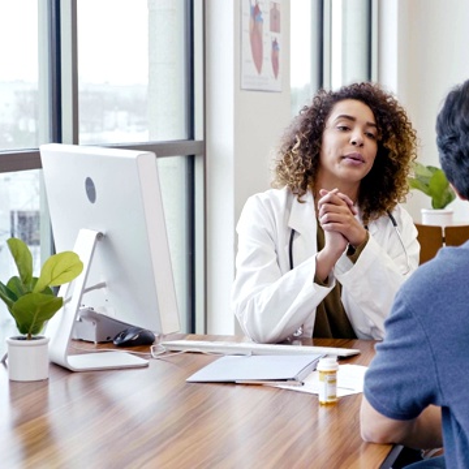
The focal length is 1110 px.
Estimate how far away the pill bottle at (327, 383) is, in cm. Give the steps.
Endpoints: (327, 356), (327, 405)
True size ≈ 9.3 cm
Size in the image = 405 - 356 = 49 px
Distance from the camera = focal length · true size / size in the image = 1110 · 9.3 / 49 = 210.7 cm
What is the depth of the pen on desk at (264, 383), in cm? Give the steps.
Endpoints: (234, 382), (303, 383)
True size ≈ 14.3 cm
Size in the image = √((303 - 234)² + (383 - 382)²) = 69 px
Distance from the camera = focal length · true size / size in the image = 1110 · 14.3 / 69 = 230.0 cm
